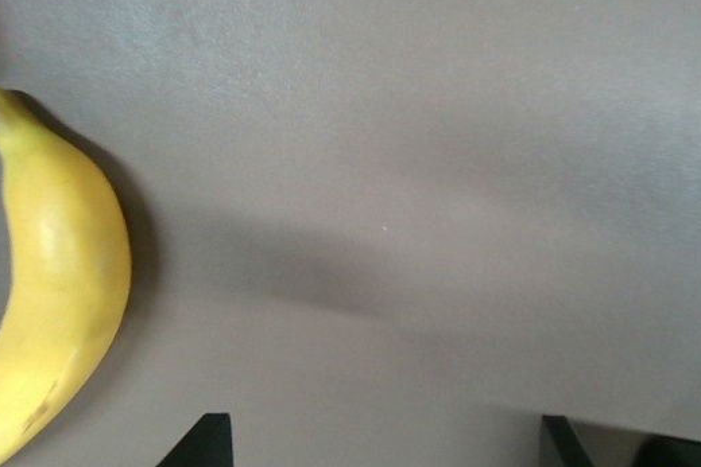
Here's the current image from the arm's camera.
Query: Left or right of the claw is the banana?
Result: left
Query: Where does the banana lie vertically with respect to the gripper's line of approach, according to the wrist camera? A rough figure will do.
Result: up by 5 cm
